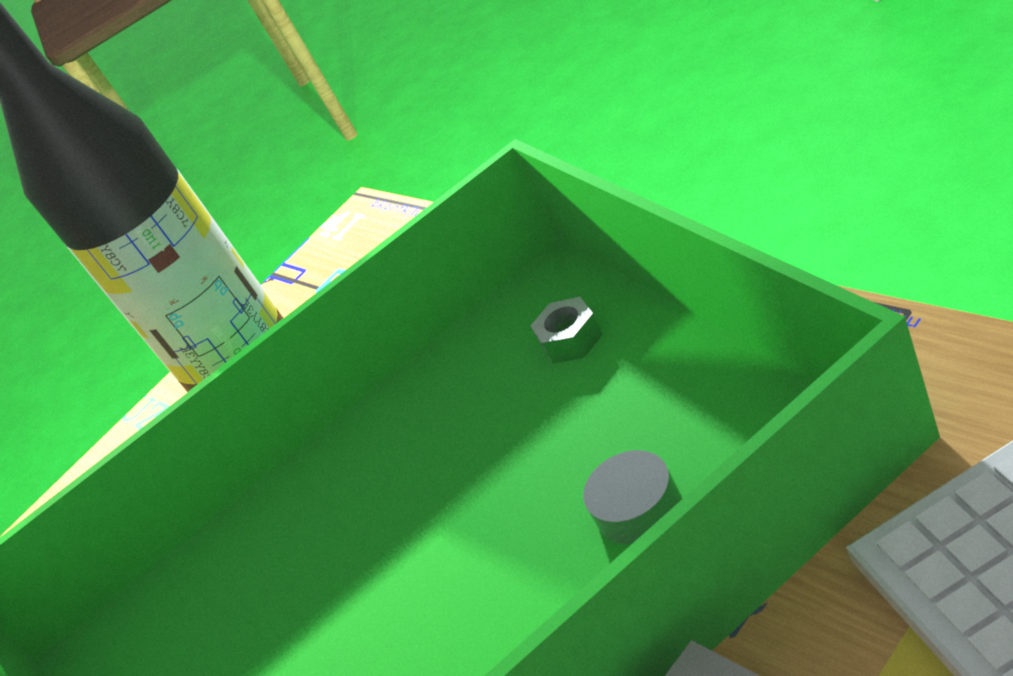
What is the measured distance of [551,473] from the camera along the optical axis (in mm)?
620

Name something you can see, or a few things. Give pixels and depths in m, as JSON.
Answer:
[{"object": "cap", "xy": [629, 495], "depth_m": 0.564}]

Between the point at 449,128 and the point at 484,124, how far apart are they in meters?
0.085

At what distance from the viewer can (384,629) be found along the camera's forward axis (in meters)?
0.591

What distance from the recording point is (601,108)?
2229 mm

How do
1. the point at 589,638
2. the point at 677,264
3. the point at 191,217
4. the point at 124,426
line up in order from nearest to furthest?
the point at 589,638
the point at 677,264
the point at 191,217
the point at 124,426

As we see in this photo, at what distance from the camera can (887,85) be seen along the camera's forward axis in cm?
192.3

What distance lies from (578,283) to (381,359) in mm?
124

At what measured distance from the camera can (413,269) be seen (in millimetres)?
718

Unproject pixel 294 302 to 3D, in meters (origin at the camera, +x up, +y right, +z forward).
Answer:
(0.024, -0.146, 0.846)

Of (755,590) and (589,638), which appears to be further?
(755,590)

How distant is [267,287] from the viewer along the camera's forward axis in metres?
0.876

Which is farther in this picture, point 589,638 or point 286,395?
point 286,395

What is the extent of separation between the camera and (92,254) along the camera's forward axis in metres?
0.683

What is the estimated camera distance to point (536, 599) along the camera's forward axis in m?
0.566

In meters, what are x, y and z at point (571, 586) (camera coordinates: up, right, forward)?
(-0.114, 0.030, 0.562)

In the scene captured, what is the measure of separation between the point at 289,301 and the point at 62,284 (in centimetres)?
195.2

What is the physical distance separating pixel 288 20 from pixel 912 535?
2110mm
